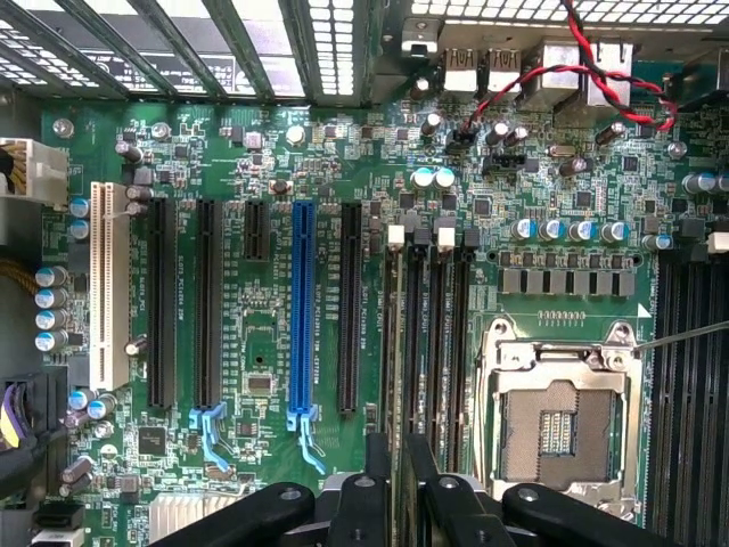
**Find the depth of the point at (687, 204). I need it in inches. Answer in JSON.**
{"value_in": 8.0}

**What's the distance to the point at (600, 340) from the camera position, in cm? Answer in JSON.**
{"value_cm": 20.6}

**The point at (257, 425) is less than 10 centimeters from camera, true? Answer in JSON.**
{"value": false}

